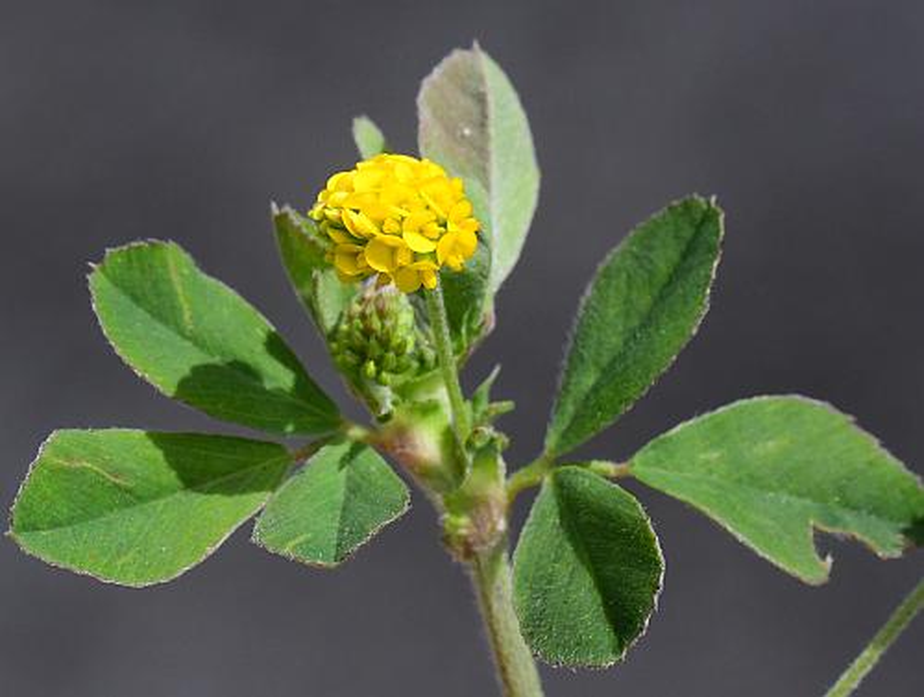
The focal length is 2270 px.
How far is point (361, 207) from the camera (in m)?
0.082
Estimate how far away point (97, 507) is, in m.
0.088
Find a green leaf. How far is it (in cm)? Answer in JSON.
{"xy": [139, 500], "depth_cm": 8.8}
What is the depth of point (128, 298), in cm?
9.1
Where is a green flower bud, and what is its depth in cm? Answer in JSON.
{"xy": [381, 341], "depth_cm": 8.6}
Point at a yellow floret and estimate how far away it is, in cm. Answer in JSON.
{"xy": [396, 222], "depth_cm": 8.3}
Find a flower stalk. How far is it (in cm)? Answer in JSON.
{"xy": [448, 363], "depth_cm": 8.4}
